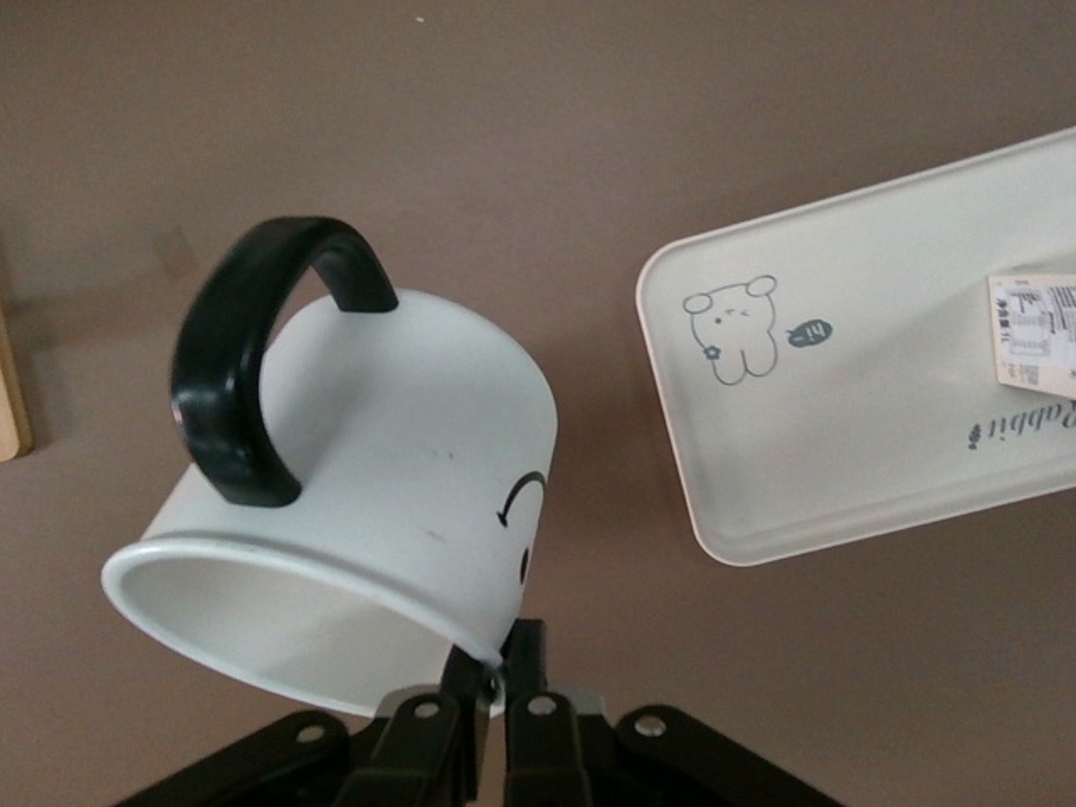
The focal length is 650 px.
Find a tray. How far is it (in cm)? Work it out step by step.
Pixel: (838, 412)
Opposite edges: (850, 194), (931, 520)
Apparent size = sqrt((931 - 850)^2 + (520 - 194)^2) = 336 px
Actual size: about 21.8 cm
Depth = focal length * actual size / apparent size = 650 * 21.8 / 336 = 42.2 cm
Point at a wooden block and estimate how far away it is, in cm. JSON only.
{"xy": [17, 441], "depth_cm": 43.8}
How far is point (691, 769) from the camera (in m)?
0.10
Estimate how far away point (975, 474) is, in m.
0.42
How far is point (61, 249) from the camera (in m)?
0.42
